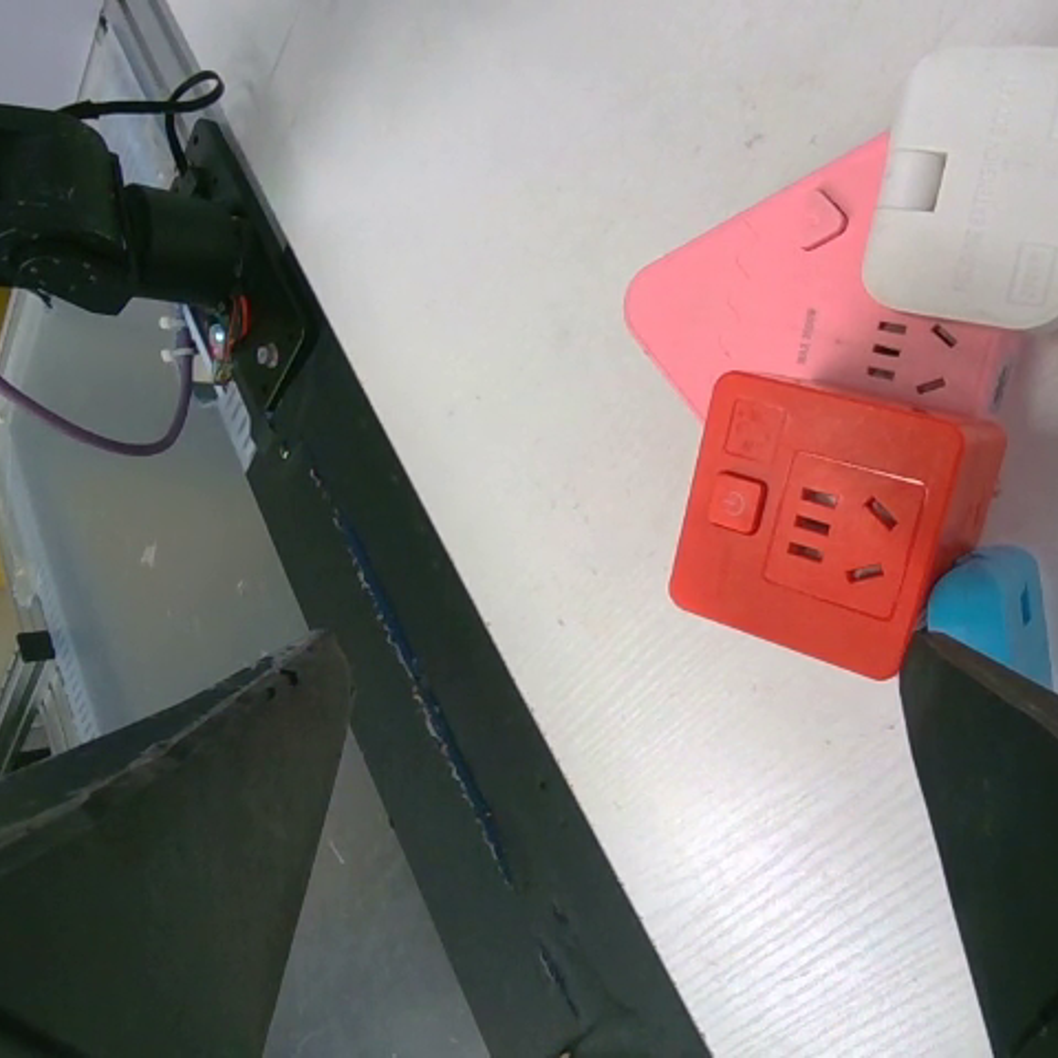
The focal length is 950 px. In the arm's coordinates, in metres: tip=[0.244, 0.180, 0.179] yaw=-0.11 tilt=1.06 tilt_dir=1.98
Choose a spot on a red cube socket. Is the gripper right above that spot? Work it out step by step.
Red cube socket: at (845, 483)
Where the gripper would land: (869, 612)
Offset right in the image ~ -0.004 m
Offset up in the image ~ 0.029 m
Image right, in the arm's axes = (cos(yaw), sin(yaw)) = (cos(-0.11), sin(-0.11)) = (0.994, -0.110)
Image up, in the arm's axes = (-sin(yaw), cos(yaw)) = (0.110, 0.994)
Move = offset right * image right + offset up * image up = -0.004 * (0.994, -0.110) + 0.029 * (0.110, 0.994) = (-0.001, 0.029) m
New position = tip + move = (0.244, 0.180) + (-0.001, 0.029) = (0.243, 0.209) m
Length of the move = sqrt((-0.001)**2 + 0.029**2) = 0.029 m
Lined up (within 0.02 m)? 0.029 >= 0.02, so no
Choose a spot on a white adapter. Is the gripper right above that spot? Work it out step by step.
White adapter: at (1015, 126)
Where the gripper would land: (869, 612)
Offset right in the image ~ 0.018 m
Offset up in the image ~ 0.114 m
Image right, in the arm's axes = (cos(yaw), sin(yaw)) = (cos(-0.11), sin(-0.11)) = (0.994, -0.110)
Image up, in the arm's axes = (-sin(yaw), cos(yaw)) = (0.110, 0.994)
Move = offset right * image right + offset up * image up = 0.018 * (0.994, -0.110) + 0.114 * (0.110, 0.994) = (0.030, 0.111) m
New position = tip + move = (0.244, 0.180) + (0.030, 0.111) = (0.274, 0.291) m
Length of the move = sqrt(0.030**2 + 0.111**2) = 0.115 m
Lined up (within 0.02 m)? 0.115 >= 0.02, so no
